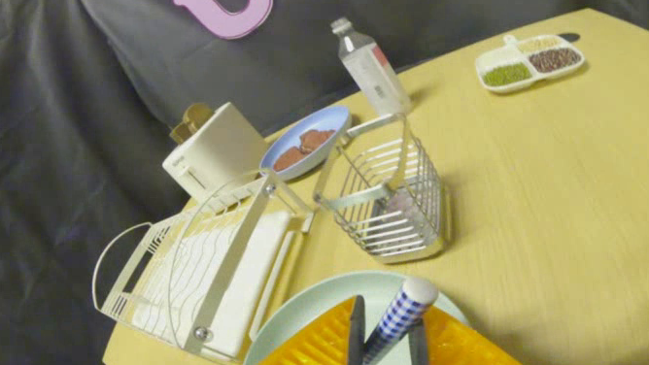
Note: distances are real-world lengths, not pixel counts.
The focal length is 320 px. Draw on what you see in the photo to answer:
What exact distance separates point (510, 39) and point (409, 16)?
0.997 feet

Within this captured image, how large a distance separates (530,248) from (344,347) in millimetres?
165

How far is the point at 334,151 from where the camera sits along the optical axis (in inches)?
11.06

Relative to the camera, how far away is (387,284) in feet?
0.75

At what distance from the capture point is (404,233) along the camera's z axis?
248 mm

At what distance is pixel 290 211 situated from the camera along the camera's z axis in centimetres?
43.4

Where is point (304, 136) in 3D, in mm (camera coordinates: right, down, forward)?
(-40, -101, 606)

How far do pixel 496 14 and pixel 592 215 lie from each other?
62.6 centimetres

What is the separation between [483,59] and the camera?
0.43m

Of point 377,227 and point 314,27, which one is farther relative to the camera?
point 314,27

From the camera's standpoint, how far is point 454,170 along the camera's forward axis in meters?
0.30

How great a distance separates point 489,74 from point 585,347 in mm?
407

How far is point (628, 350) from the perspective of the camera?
0.09 metres

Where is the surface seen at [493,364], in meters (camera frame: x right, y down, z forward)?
(0.048, 0.066, 0.073)

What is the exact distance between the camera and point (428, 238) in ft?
0.77

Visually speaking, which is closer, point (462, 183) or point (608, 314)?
point (608, 314)

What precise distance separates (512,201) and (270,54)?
794mm

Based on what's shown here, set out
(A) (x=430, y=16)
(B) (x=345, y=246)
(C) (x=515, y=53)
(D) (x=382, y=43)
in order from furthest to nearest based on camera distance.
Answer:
(D) (x=382, y=43), (A) (x=430, y=16), (C) (x=515, y=53), (B) (x=345, y=246)

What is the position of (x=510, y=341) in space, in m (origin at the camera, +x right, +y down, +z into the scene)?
(0.107, 0.114, 0.146)

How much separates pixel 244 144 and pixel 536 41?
590 millimetres

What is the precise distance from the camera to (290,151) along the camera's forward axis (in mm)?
605

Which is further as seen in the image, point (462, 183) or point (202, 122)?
point (202, 122)

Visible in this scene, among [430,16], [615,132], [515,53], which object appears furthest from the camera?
[430,16]
